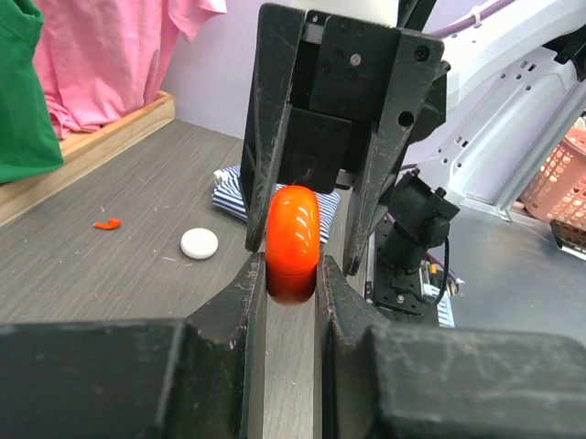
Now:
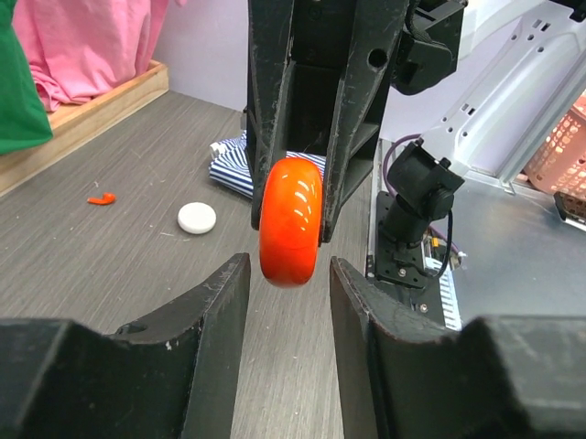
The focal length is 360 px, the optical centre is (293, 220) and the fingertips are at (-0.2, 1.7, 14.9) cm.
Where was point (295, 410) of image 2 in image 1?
[293, 437]
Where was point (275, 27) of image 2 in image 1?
[278, 75]
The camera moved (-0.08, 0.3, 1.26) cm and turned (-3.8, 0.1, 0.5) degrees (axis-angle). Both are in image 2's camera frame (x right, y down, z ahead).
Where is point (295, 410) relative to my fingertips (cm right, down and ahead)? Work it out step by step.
Match in image 1: (293, 437)
Lens distortion: small
With the camera's turn undone = (293, 437) rotated by (3.8, -0.1, -0.5) degrees = (294, 406)
Parallax in y = 406 - 410 = -4 px, too small to triangulate
Depth ≈ 33.6 cm
Right of the camera ≈ 0.2 cm
Down from the camera ≈ 17.9 cm
Offset = (right, down, depth) - fingertips = (0.2, 17.9, 33.6) - (-0.2, 1.7, 14.9) = (0.4, 16.2, 18.7) cm
Between the fingers? no
